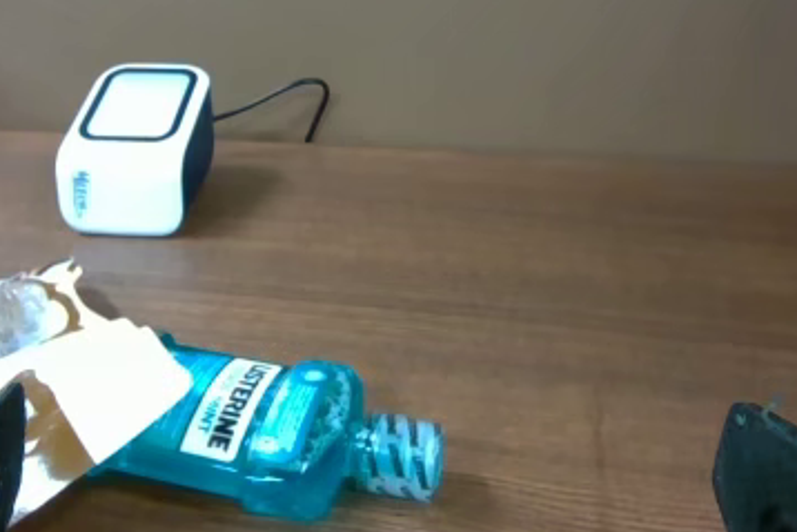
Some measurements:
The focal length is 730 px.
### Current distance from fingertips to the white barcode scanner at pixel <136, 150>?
About 42.2 centimeters

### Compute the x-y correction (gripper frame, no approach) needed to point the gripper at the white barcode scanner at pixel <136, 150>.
Left 15.9 centimeters, down 11.7 centimeters

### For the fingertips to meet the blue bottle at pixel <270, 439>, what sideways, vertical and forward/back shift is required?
Left 3.9 centimeters, down 13.7 centimeters, forward 13.6 centimeters

